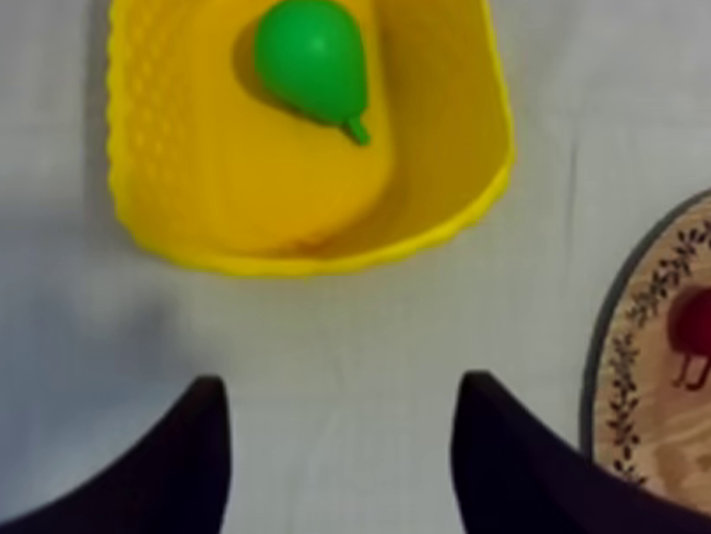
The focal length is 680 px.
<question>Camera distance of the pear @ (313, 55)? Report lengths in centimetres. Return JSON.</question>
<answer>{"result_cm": 36.8}</answer>
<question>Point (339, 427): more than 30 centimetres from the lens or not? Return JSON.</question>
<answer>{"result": true}</answer>
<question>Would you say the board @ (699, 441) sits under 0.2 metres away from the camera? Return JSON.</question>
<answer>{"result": false}</answer>
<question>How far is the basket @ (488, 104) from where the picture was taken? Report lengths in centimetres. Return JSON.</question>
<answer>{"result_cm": 33.2}</answer>
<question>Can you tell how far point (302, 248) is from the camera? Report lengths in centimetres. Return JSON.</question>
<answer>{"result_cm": 41.3}</answer>
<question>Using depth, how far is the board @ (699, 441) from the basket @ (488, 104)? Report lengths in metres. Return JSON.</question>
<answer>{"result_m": 0.281}</answer>
